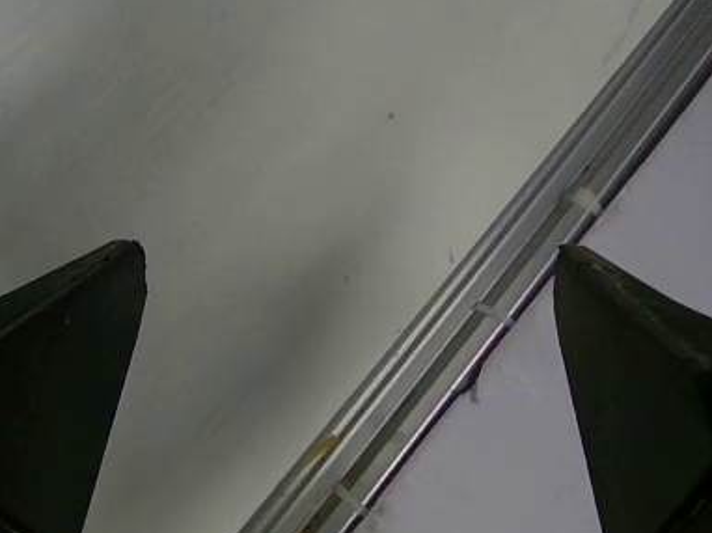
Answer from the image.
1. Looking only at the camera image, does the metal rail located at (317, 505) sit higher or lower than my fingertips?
Lower
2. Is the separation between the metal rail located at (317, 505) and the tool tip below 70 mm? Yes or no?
No
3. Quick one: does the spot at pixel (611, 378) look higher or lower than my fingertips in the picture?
Lower
